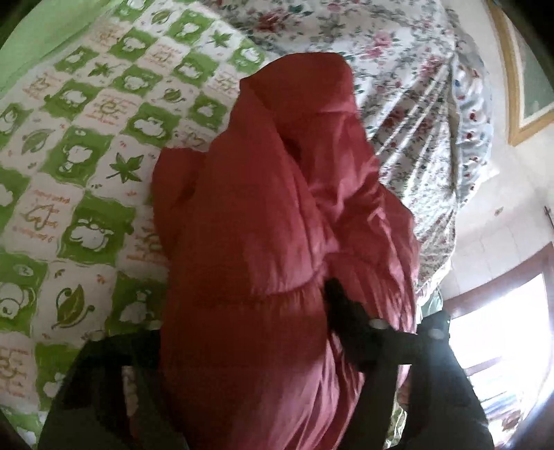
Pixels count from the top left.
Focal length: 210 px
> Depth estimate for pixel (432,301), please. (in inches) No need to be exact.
About 49 in
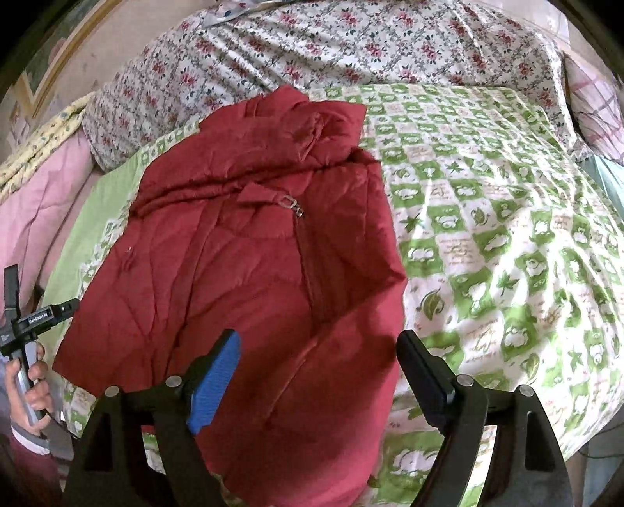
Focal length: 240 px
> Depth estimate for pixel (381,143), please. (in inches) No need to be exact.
About 13 in
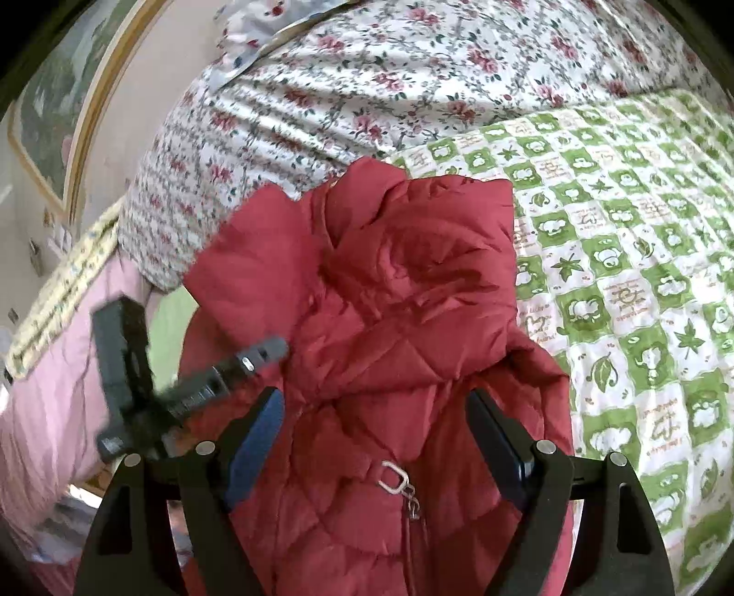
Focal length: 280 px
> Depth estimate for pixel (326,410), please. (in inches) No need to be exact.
About 8 in
